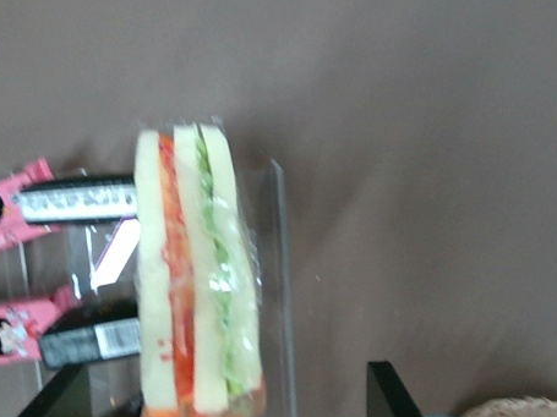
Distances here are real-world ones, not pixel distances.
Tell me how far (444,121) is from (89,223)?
12.09 inches

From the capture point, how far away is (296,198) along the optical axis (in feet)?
1.403

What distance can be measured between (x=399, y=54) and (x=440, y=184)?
0.120 m

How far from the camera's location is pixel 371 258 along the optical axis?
436 mm

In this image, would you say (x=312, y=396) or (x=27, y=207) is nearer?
(x=27, y=207)

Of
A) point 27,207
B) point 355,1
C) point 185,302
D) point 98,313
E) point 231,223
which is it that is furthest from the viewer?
point 355,1

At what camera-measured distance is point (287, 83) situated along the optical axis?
0.414 m

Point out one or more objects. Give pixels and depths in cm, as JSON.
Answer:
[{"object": "sandwich", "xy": [197, 265], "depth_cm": 21.2}]

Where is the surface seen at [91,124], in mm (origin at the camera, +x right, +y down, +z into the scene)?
(-168, -76, 416)

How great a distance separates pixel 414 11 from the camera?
406 millimetres

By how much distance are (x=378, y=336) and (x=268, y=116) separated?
22.9cm

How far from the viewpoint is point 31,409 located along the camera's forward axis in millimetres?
111

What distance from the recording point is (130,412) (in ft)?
1.053

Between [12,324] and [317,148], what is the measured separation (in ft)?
0.962

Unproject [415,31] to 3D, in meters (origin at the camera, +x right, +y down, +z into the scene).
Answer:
(0.118, -0.153, 0.409)

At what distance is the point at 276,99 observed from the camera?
0.415 m

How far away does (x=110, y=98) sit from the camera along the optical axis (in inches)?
16.27
